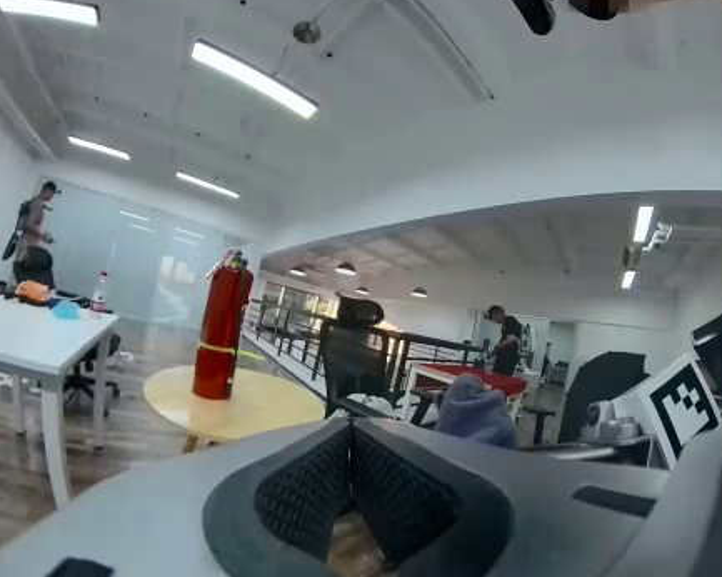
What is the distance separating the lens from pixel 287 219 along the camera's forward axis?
516.4 centimetres

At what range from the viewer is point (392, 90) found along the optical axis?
2591 mm

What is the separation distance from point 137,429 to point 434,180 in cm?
334.5

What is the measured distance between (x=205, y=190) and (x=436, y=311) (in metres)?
6.177

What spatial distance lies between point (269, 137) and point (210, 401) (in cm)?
457.2

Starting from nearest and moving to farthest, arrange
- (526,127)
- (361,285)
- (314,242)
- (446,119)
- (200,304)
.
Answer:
(526,127)
(446,119)
(314,242)
(200,304)
(361,285)

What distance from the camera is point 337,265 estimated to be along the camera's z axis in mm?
6006

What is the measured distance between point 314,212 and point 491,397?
447.0cm

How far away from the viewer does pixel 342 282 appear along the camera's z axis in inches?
245.63

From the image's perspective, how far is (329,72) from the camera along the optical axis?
245.6 centimetres

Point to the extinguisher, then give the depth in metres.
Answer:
(214, 327), 0.689 metres

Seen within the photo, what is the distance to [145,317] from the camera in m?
4.248

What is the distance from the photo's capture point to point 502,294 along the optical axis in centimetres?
583.1

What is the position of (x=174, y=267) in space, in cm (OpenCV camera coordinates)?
(-404.2, -47.9, 468.4)

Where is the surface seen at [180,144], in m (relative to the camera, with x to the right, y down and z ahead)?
(-3.552, -2.925, 3.974)

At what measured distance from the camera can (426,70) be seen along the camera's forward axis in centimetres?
218.7

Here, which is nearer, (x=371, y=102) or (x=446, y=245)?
(x=371, y=102)

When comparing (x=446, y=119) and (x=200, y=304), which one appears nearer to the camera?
(x=446, y=119)
